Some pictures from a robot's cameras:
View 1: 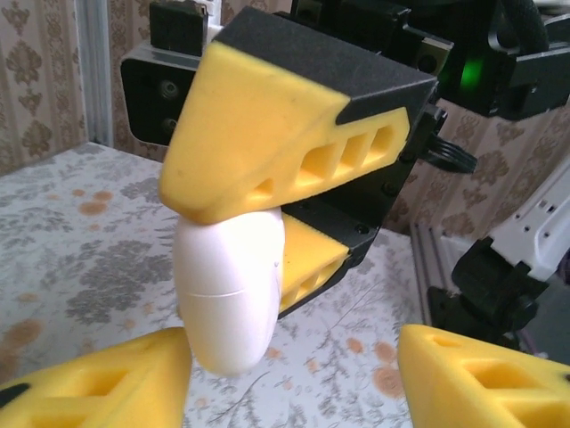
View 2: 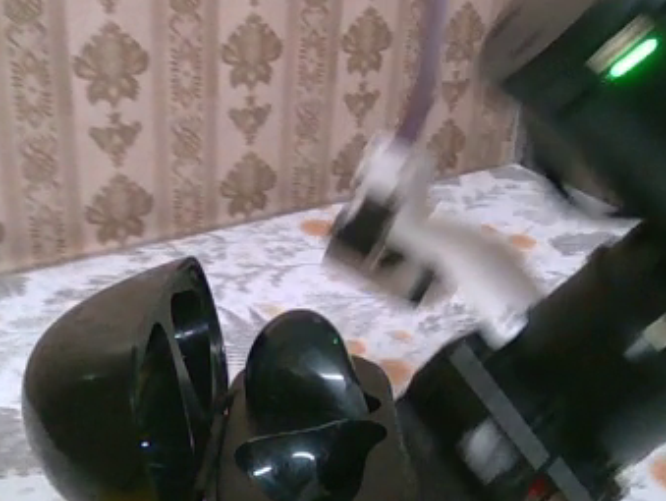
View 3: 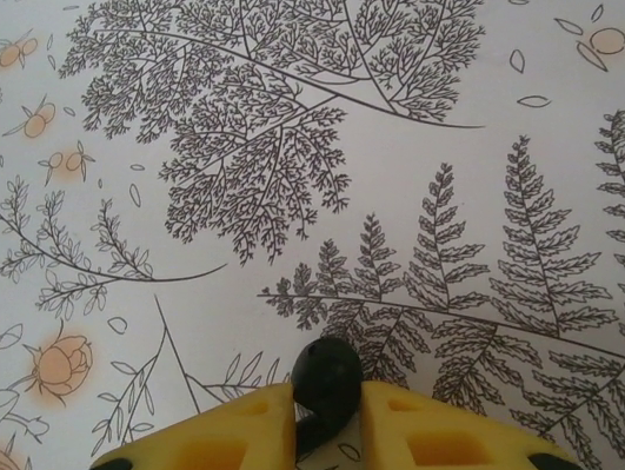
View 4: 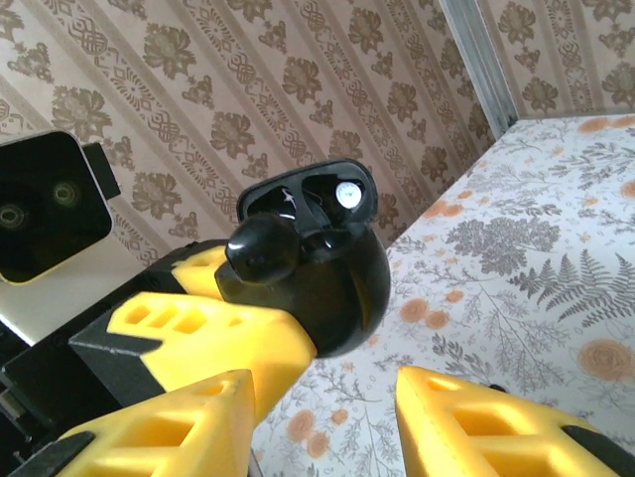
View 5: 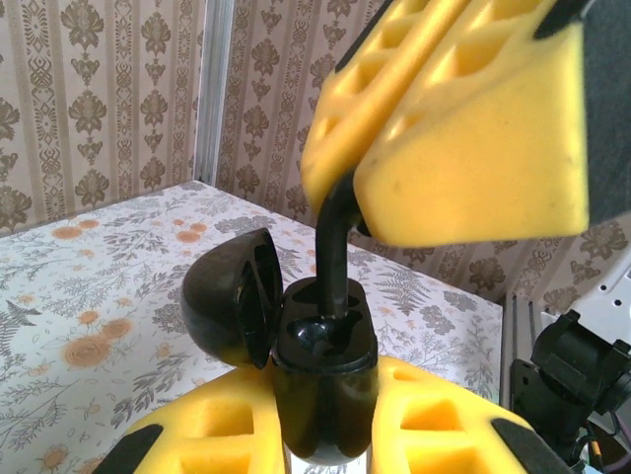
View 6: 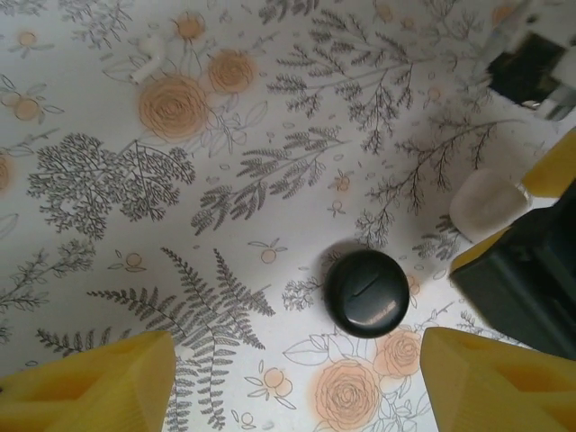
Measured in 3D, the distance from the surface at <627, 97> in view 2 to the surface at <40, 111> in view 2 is 22 inches.
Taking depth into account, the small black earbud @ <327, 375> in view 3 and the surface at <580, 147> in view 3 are 3 inches apart.
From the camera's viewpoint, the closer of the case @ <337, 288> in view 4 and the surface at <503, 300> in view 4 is the case @ <337, 288> in view 4.
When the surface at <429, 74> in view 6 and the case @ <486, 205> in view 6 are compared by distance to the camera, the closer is the case @ <486, 205> in view 6.
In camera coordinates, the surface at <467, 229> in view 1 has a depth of 28 inches.
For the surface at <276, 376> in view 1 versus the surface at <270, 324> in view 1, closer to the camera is the surface at <270, 324> in view 1.
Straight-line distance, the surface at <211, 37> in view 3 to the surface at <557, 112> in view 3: 4 inches.
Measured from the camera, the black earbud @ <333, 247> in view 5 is 3 inches away.
